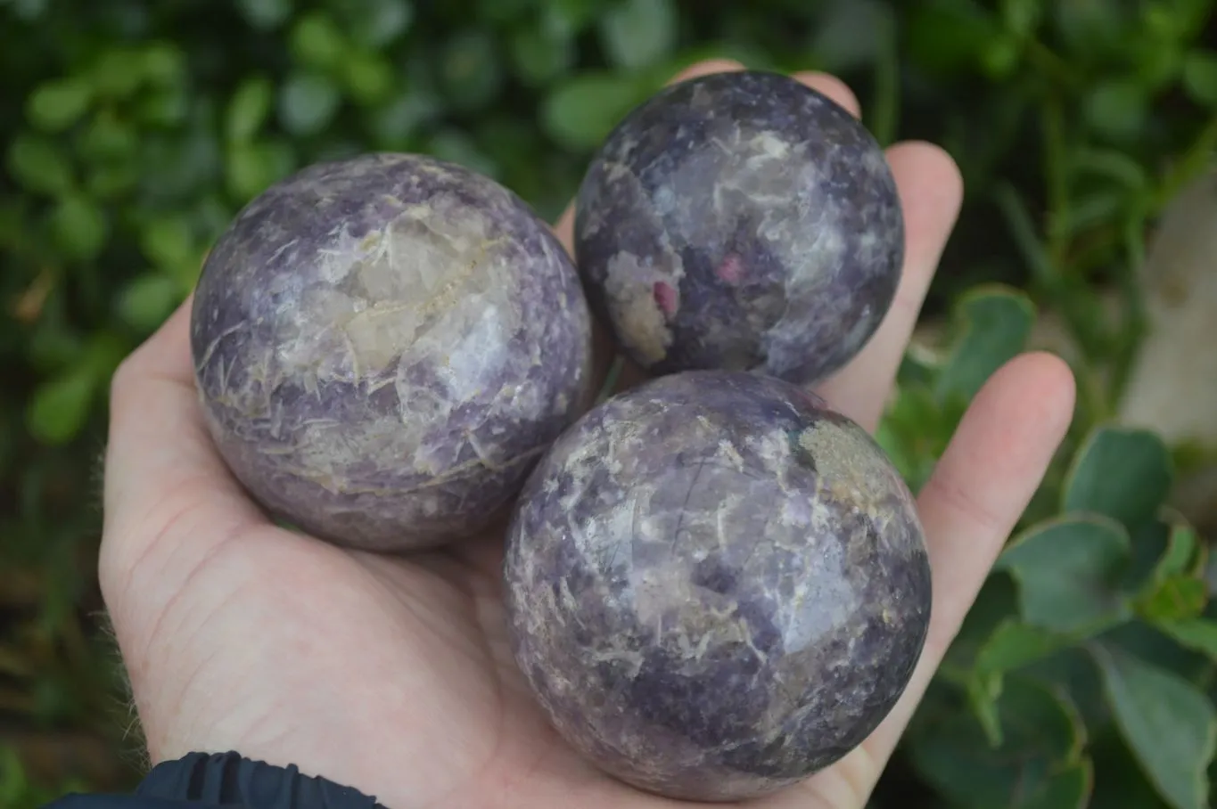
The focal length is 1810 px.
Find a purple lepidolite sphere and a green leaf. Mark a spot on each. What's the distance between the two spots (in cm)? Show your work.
Purple lepidolite sphere: at (716, 586), depth ≈ 24.8 cm
Green leaf: at (1070, 573), depth ≈ 31.2 cm
Difference across the image ≈ 6.5 cm
Depth difference = 31.2 − 24.8 = 6.4 cm
Straight-line distance = √(difference across the image² + depth difference²) = √(6.5² + 6.4²) = 9.1 cm
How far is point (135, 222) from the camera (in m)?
0.335
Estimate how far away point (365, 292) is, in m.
0.270
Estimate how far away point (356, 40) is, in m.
0.328
